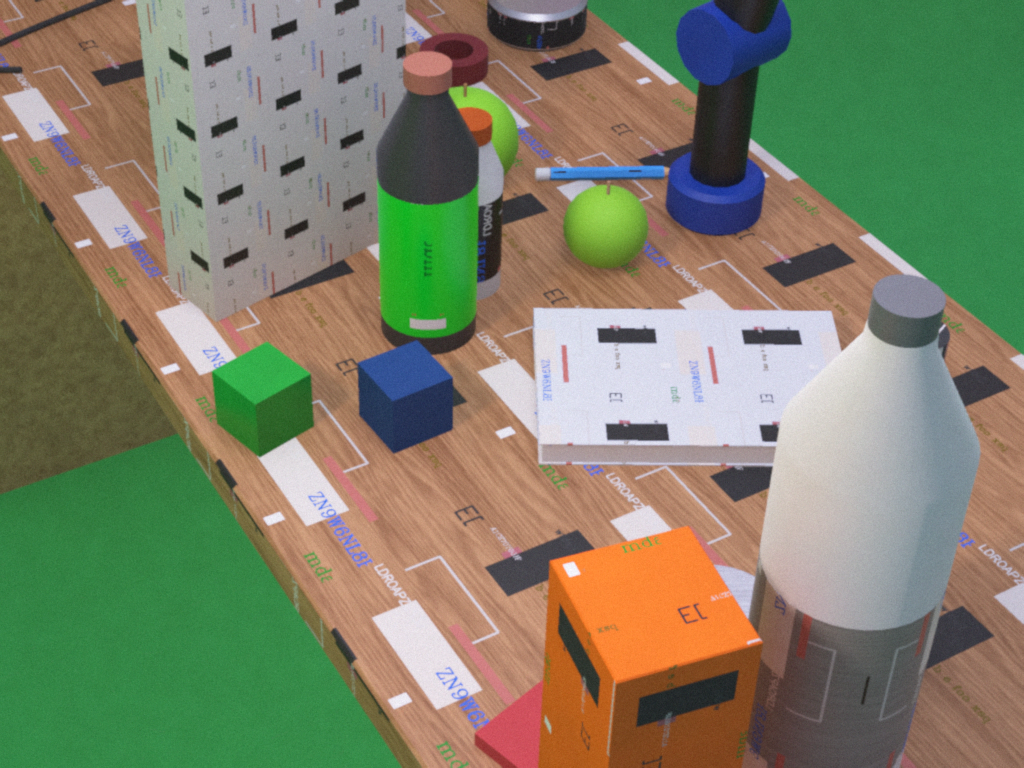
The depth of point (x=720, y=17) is 121 centimeters.
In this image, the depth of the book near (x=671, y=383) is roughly 116 centimeters.
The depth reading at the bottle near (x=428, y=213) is 113 centimeters.
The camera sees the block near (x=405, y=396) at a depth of 110 centimeters.
